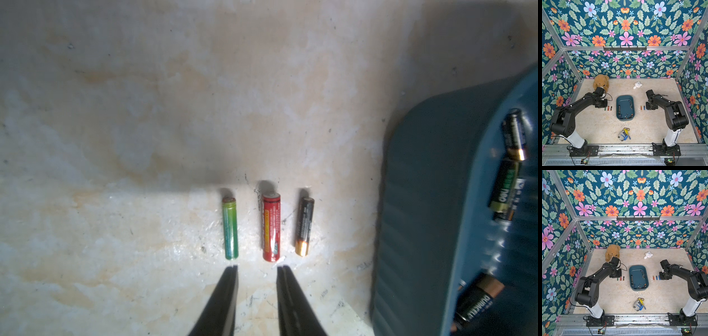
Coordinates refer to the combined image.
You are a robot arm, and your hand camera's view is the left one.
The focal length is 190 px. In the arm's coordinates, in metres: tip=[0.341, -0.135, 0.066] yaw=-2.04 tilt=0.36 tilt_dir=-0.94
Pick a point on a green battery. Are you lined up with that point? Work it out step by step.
Green battery: at (230, 230)
Going straight down, the gripper lands at: (251, 227)
Offset right in the picture: about -0.017 m
Offset up in the picture: about 0.004 m
Picture right, in the arm's axes = (cos(yaw), sin(yaw)) = (cos(-2.04), sin(-2.04)) = (-0.452, -0.892)
Picture up, in the arm's axes = (-sin(yaw), cos(yaw)) = (0.892, -0.452)
Move = offset right * picture right + offset up * picture up = -0.017 * (-0.452, -0.892) + 0.004 * (0.892, -0.452) = (0.011, 0.013) m
Target = tip + move = (0.341, -0.135) + (0.011, 0.013) = (0.352, -0.122) m
Distance to move = sqrt(0.011^2 + 0.013^2) = 0.017 m
Lined up (within 0.02 m)? 0.017 < 0.02, so yes
